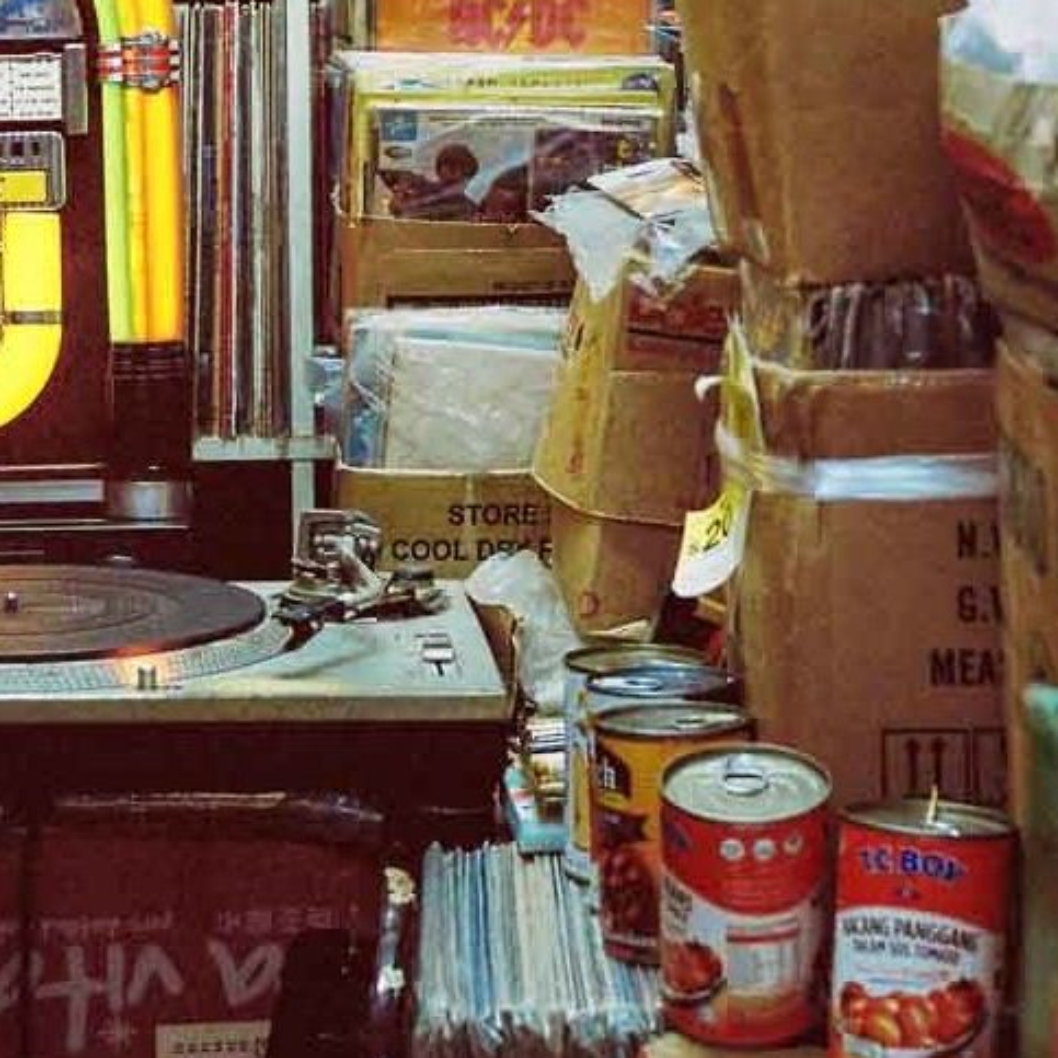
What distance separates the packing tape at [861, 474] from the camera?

1.73 m

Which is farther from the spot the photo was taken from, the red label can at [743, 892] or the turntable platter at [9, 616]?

the turntable platter

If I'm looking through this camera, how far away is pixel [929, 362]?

1.75 m

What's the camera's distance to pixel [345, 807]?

1.99 m

